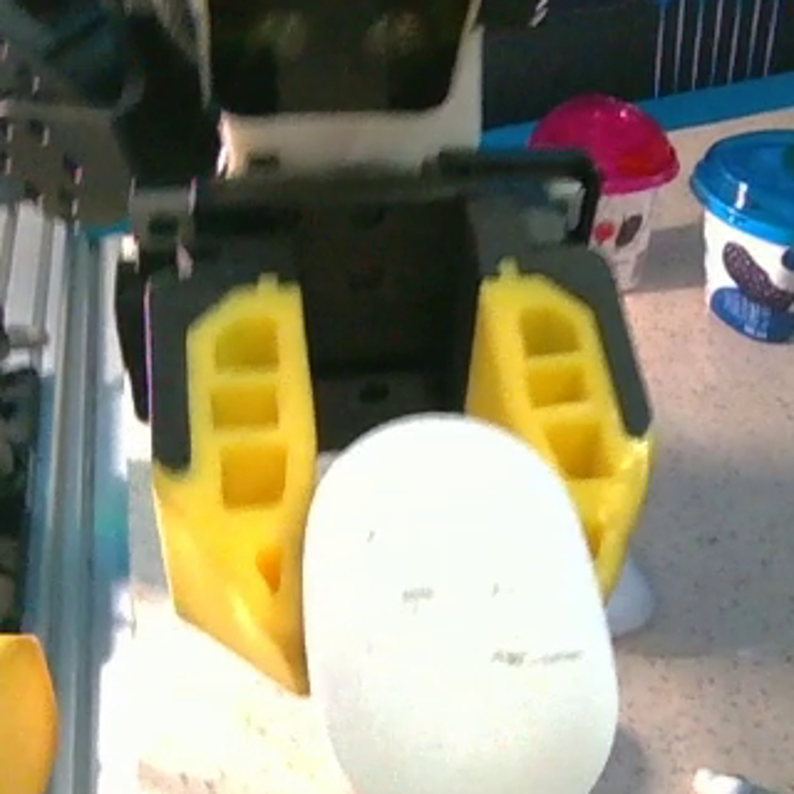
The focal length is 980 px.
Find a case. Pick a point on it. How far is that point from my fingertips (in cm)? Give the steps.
Where the fingertips would meet: pixel (467, 686), depth: about 9.3 cm
Case: pixel (455, 626), depth: about 12.8 cm
Ahead = object depth - fingertip depth = 12.8 - 9.3 = 3.5 cm
Right of the fingertips: about -0.1 cm
Down from the fingertips: about 0.5 cm
Distance = sqrt(ahead^2 + right^2 + down^2) = sqrt(3.5^2 + (-0.1)^2 + 0.5^2) = 3.5 cm
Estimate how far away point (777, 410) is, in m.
0.571
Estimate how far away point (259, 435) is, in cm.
15.4
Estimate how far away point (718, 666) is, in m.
0.450
